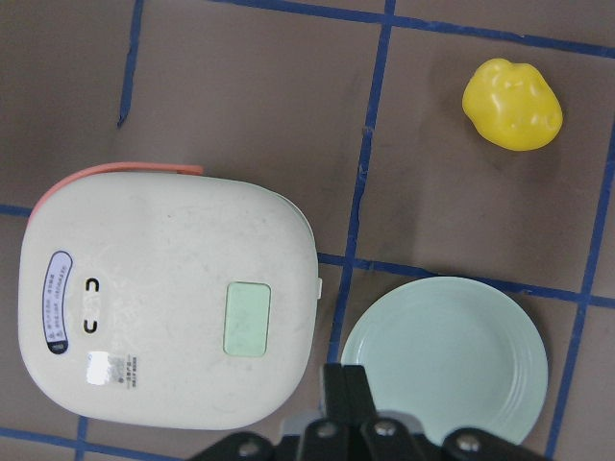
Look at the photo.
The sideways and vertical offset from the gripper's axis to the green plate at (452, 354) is 12.8 cm to the right and 9.6 cm down.
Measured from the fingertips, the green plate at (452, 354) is 31.6 cm away.
